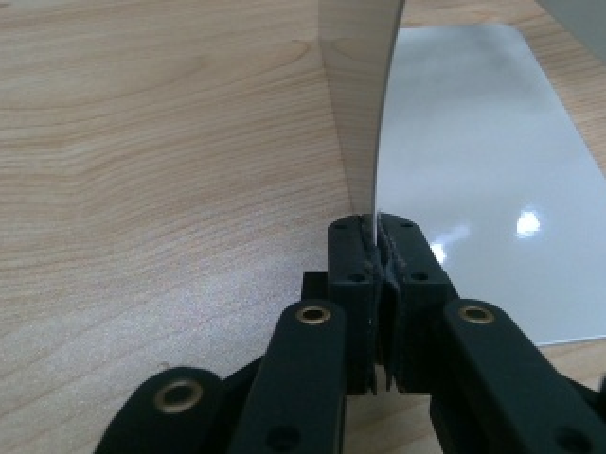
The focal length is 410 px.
less depth (the point at (428, 437) vs the point at (510, 142)): The point at (428, 437).
real distance the point at (408, 103) to the point at (364, 420): 10.9 cm.
the point at (432, 386)/the point at (112, 265) closer to camera: The point at (432, 386).
measured distance the point at (432, 386) to the point at (510, 142): 10.2 cm.
the point at (567, 104) distance from the point at (112, 265): 16.7 cm.
the point at (364, 420) depth: 9.5 cm.
the point at (567, 104) distance from viewpoint: 15.0 cm.
distance from camera to the point at (408, 103): 15.0 cm.
